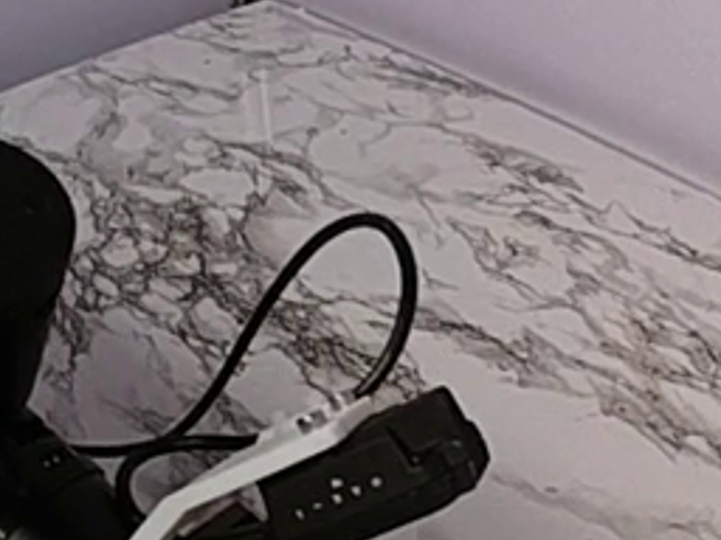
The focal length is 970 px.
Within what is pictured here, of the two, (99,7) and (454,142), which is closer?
(454,142)

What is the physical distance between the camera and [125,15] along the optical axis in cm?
93.2

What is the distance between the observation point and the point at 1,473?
242mm

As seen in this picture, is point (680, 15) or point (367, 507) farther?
point (680, 15)

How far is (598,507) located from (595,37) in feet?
1.315

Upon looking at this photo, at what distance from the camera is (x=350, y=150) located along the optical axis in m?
0.697

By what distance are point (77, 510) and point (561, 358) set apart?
0.325 meters

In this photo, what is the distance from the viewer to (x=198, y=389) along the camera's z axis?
19.53 inches

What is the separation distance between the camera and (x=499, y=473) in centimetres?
45.0

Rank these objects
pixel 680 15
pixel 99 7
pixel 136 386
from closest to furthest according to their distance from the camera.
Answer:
1. pixel 136 386
2. pixel 680 15
3. pixel 99 7

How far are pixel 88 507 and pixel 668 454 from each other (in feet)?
1.012

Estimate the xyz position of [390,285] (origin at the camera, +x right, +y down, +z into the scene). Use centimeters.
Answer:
(1.7, 0.9, 56.7)

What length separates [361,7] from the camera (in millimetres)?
900

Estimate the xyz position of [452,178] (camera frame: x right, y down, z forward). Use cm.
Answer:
(6.3, -6.2, 66.3)

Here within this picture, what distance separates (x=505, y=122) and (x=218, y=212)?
9.38 inches

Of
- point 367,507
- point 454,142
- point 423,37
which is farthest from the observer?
point 423,37

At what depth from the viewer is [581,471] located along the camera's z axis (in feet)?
1.479

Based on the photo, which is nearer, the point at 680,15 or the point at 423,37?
the point at 680,15

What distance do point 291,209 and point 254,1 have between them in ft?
1.298

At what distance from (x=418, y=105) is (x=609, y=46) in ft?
0.515

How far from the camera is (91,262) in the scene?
58.5cm

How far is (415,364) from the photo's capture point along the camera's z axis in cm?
51.1

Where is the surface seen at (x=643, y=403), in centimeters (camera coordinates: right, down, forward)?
(14.7, 6.8, 48.7)
